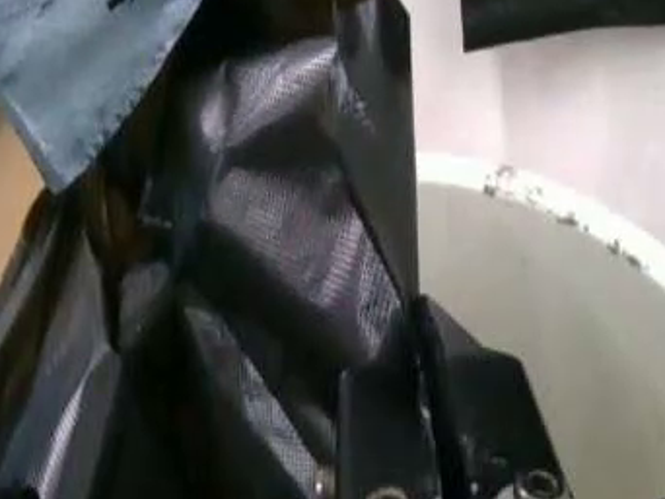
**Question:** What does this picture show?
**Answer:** A close-up shows glossy, creased black material with a fine texture, a worn grey-blue piece at the upper left, dark gripper parts at the bottom, and a pale round-edged surface on the right.

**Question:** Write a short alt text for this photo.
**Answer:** Crumpled, shiny black material beside a pale surface with a curved white edge.

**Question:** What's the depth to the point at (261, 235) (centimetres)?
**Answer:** ~13.2 cm

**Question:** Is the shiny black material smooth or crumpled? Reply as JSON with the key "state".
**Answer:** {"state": "crumpled"}

